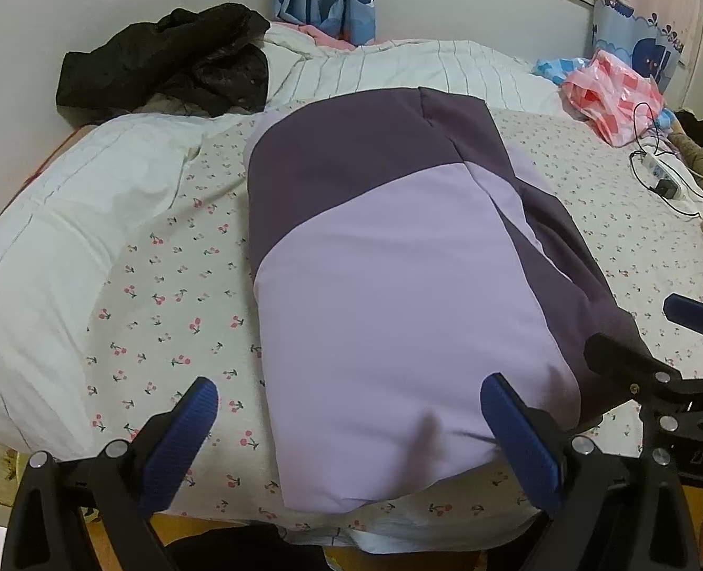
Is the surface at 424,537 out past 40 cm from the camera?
no

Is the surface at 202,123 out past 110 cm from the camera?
no

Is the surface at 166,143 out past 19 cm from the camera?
yes

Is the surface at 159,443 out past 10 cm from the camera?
no

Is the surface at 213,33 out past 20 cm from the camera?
yes

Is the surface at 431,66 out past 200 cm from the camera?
no

